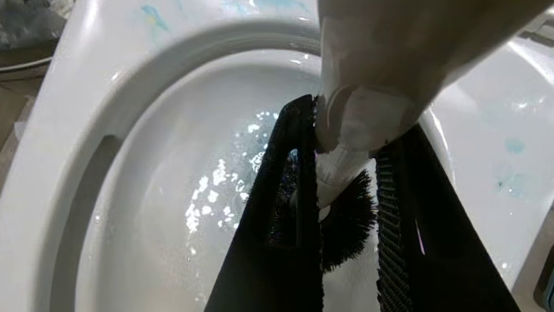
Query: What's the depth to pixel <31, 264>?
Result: About 346 mm
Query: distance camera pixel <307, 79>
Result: About 425 mm
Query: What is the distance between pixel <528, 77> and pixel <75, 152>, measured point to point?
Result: About 343 mm
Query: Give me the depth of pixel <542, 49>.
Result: About 325 mm
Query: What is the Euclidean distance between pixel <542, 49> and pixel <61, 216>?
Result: About 383 mm
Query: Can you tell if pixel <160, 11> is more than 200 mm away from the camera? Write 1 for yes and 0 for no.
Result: 1
